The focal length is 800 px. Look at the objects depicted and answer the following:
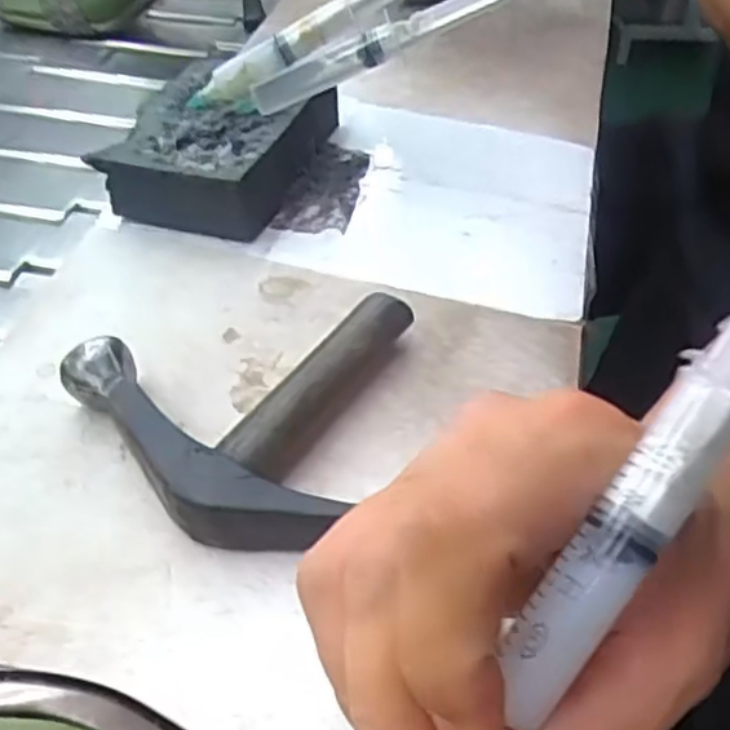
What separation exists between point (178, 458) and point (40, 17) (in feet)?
1.955

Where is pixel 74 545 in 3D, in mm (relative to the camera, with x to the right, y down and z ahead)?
(-102, 64, 285)

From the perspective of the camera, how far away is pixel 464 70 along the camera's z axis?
54.4 cm

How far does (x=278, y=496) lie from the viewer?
27.0 centimetres

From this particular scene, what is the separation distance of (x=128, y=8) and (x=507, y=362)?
1.889 ft

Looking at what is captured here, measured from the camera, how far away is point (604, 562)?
0.151 metres

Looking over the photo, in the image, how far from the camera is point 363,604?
160 millimetres

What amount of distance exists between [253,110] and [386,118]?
10.6 centimetres

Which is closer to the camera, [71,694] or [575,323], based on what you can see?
[71,694]

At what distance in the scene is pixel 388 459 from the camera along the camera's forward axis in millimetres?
308

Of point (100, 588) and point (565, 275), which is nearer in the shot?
point (100, 588)

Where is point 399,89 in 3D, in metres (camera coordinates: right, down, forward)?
(0.024, -0.177, 0.537)

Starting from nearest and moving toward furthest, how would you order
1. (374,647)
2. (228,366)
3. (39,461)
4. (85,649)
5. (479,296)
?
(374,647) → (85,649) → (39,461) → (228,366) → (479,296)

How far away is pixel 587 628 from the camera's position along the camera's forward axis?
151 mm

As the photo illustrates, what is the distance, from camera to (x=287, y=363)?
13.71 inches

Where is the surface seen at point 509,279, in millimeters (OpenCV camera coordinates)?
(71, -41, 393)

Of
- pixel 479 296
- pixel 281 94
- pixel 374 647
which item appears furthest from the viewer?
pixel 281 94

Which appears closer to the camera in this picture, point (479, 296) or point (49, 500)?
point (49, 500)

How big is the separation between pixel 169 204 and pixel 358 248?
9.3 cm

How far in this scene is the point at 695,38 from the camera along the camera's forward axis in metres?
2.340

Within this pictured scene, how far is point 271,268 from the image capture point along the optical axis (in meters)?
0.395

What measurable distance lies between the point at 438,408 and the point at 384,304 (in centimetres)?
5.2

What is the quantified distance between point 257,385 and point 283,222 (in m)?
0.121
